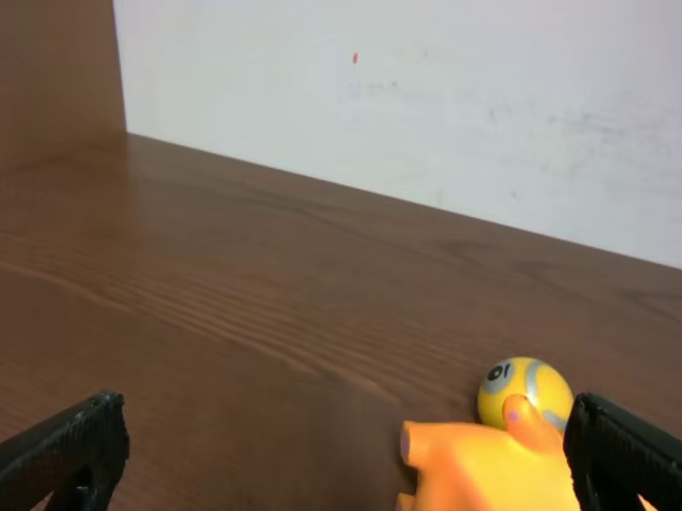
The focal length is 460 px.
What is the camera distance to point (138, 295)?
387 mm

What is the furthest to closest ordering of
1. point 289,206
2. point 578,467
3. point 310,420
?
point 289,206 > point 310,420 > point 578,467

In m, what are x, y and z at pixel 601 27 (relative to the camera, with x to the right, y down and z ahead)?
(0.268, -0.234, 0.470)

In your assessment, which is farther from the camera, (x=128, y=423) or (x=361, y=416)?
(x=361, y=416)

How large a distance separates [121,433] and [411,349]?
299 mm

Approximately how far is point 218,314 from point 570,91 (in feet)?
1.442

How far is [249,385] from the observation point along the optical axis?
0.320 metres

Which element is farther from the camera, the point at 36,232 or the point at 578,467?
the point at 36,232

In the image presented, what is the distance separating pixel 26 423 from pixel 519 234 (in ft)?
1.734

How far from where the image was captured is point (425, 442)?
0.754ft

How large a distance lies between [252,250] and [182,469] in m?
0.245

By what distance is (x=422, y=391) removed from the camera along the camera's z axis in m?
0.337

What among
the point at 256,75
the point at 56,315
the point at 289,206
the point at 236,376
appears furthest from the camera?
the point at 256,75

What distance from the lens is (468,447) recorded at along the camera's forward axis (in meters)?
0.220

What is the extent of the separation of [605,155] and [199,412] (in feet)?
1.645

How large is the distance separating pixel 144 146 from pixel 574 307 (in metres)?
0.601

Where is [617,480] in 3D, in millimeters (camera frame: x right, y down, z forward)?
(50, 41, 82)

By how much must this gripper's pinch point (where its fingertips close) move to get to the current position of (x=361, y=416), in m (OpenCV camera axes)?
(0.015, 0.074, 0.214)

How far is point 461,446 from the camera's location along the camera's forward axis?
0.221 meters

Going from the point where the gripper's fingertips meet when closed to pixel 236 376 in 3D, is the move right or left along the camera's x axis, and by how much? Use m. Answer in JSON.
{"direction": "left", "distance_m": 0.073}

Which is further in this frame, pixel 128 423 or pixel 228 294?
pixel 228 294

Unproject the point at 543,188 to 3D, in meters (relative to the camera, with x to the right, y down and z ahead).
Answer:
(0.246, -0.082, 0.560)

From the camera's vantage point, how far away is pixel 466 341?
39.1 cm

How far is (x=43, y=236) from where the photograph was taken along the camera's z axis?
1.463 feet

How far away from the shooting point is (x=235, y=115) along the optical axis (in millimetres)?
647

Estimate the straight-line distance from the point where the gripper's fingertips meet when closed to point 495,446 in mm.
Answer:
157

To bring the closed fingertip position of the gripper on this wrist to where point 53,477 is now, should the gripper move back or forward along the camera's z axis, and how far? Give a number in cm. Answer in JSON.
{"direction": "back", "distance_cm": 2.1}
